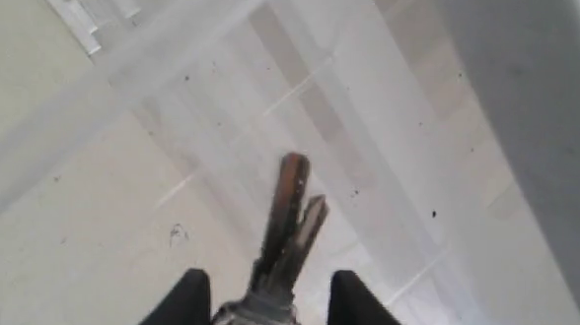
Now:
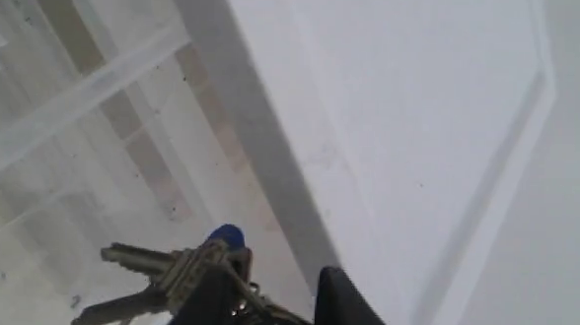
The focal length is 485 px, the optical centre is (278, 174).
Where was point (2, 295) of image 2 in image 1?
[185, 255]
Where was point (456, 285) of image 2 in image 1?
out of view
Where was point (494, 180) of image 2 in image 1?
out of view
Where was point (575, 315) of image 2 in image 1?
out of view
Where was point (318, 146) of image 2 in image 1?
out of view
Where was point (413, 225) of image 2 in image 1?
out of view
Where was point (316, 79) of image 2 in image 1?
out of view
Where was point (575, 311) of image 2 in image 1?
out of view
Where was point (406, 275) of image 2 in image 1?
out of view
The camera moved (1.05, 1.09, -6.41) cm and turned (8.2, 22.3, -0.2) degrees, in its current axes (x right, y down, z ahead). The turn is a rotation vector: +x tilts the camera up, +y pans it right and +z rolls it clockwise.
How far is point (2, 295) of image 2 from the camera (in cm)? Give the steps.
In image 1: (185, 255)
Lens distortion: small
Corrected for the turn = (185, 255) rotated by (-8.2, -22.3, 0.2) degrees = (-49, 350)
Shift in y = 350 - 295 = 55 px
Pixels from centre = 350 - 174 = 176 px
Depth = (focal length · move down - pixels from centre · move ahead) / shift = (485 · 1.09 - 176 · (-6.41)) / 55 = (528.65 - (-1128.16)) / 55 = 1656.81 / 55 = 30.1 cm
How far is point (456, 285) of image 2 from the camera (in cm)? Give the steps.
In image 1: out of view, so can't triangulate
Depth ≈ 19.9 cm
